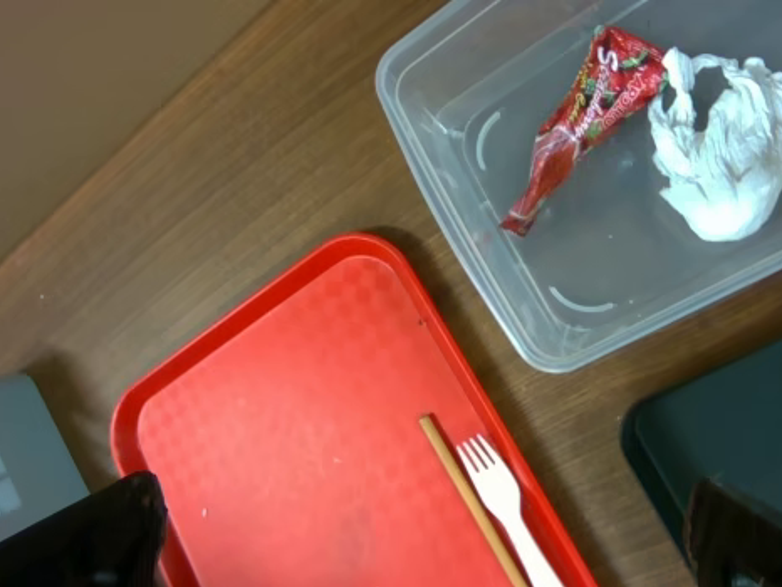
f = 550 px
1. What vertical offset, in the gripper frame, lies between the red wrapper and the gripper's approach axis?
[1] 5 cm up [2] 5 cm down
1
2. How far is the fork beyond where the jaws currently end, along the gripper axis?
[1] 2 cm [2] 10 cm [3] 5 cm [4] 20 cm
4
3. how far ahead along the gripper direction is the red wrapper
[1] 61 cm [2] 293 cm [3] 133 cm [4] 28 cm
4
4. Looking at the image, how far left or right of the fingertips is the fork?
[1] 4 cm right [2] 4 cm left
1
